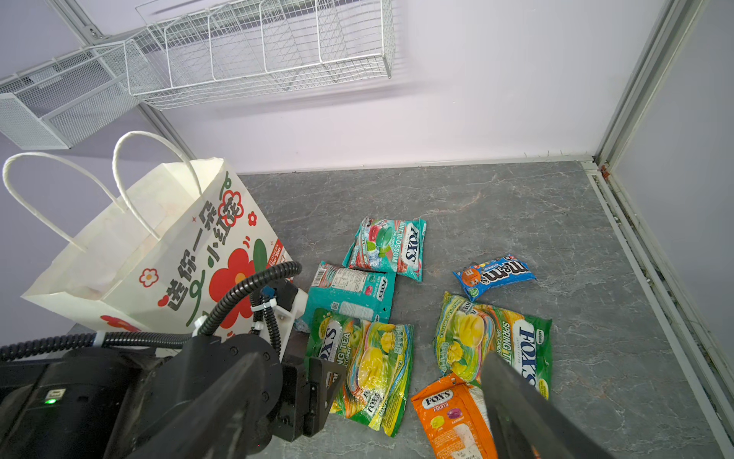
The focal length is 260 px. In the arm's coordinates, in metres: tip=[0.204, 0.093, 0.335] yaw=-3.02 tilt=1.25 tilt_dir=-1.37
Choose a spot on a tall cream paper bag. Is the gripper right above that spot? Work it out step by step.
Tall cream paper bag: pixel (190, 254)
Going straight down, the gripper lands at: (425, 453)
Gap right in the picture ≈ -0.241 m
Gap up in the picture ≈ 0.158 m
Picture right, in the arm's axes = (cos(yaw), sin(yaw)) = (cos(-3.02), sin(-3.02)) = (-0.993, -0.121)
Picture up, in the arm's axes = (-sin(yaw), cos(yaw)) = (0.121, -0.993)
Move = gap right · picture right + gap up · picture up = -0.241 · (-0.993, -0.121) + 0.158 · (0.121, -0.993) = (0.258, -0.128) m
Target = tip + move = (0.204, 0.093) + (0.258, -0.128) = (0.462, -0.035) m
Distance to move = √(0.258² + (-0.128)²) = 0.288 m
Lined up (within 0.02 m)? 0.288 ≥ 0.02, so no
